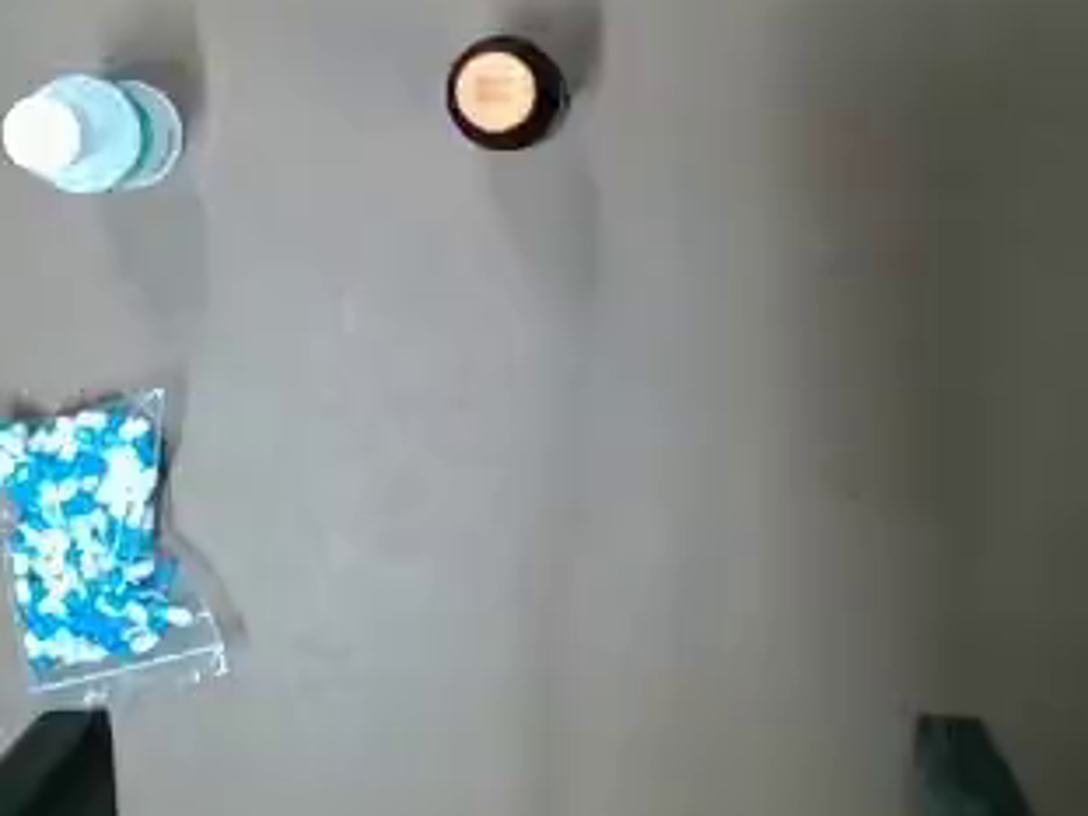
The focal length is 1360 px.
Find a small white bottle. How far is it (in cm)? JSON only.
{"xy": [85, 134], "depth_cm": 51.4}
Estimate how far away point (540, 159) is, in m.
0.596
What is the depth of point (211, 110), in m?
0.596
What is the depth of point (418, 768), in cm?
62.7
